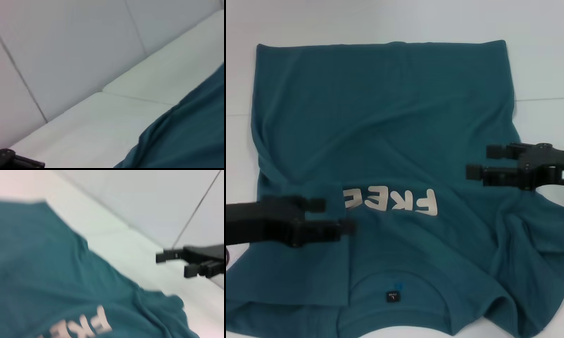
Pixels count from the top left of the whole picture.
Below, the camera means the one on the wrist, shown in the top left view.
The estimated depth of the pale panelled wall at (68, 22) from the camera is 0.911 meters.
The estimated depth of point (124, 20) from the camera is 1.000 meters.
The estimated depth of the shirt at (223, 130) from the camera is 0.497 meters.
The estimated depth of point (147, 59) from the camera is 1.038 meters.
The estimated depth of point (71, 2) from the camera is 0.903 meters.
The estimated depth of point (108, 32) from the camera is 0.979 meters.
